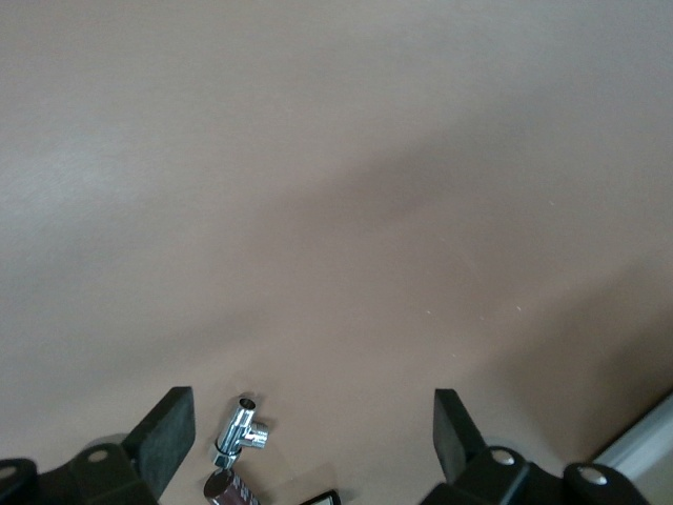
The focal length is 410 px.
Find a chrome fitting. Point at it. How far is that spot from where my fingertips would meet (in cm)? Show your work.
Where the fingertips would meet: at (314, 411), depth: about 16.4 cm
Chrome fitting: at (242, 429), depth: about 33.5 cm
Ahead = object depth - fingertip depth = 33.5 - 16.4 = 17.1 cm
Right of the fingertips: about -7.0 cm
Down from the fingertips: about 8.0 cm
Total distance = sqrt(ahead^2 + right^2 + down^2) = sqrt(17.1^2 + (-7.0)^2 + 8.0^2) = 20.1 cm
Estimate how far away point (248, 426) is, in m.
0.340
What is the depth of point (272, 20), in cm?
26.1
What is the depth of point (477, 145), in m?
0.310
